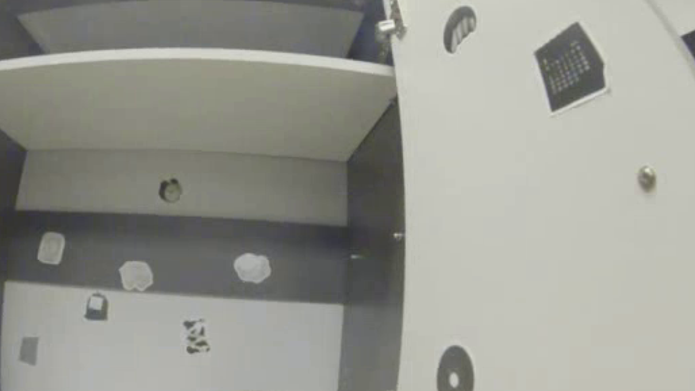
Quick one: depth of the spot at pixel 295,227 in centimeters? about 59.2 cm
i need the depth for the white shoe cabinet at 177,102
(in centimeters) about 45.4 cm
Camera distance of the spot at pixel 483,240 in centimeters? about 22.7 cm
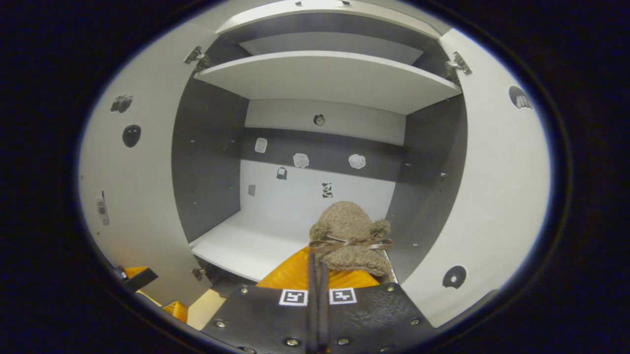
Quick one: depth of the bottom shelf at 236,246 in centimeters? about 32.5 cm
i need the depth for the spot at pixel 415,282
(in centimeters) about 16.3 cm
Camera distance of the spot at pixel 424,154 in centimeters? about 27.3 cm
